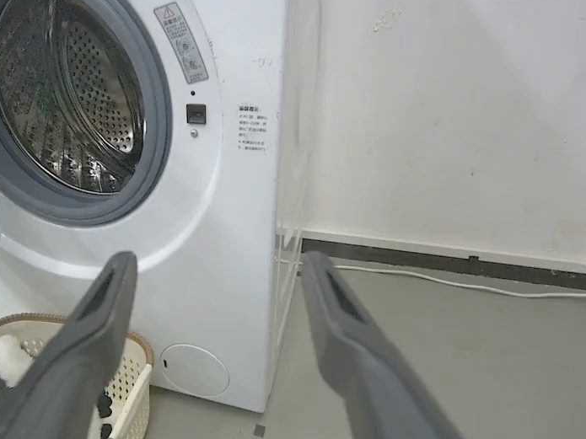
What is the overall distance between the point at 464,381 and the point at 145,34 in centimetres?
75.4

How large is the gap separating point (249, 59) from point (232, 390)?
0.472m

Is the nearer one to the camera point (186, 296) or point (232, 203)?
point (232, 203)

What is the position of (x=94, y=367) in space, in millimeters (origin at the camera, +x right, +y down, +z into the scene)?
(-39, 29, 74)

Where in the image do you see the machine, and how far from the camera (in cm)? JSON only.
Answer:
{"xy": [217, 218], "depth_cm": 48.7}

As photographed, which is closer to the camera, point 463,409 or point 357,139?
point 463,409

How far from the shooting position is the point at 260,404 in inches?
24.81

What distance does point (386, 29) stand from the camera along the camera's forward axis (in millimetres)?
876

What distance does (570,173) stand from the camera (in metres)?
0.955

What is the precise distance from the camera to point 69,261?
57.5cm

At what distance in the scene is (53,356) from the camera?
0.070m

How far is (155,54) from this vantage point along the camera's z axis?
436mm

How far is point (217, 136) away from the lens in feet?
1.508

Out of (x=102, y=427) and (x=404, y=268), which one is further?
(x=404, y=268)

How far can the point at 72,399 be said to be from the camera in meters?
0.065

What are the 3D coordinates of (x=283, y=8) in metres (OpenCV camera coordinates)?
(-0.009, -0.190, 0.385)

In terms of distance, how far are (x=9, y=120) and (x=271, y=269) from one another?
46.8cm

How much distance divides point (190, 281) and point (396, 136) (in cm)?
61.3
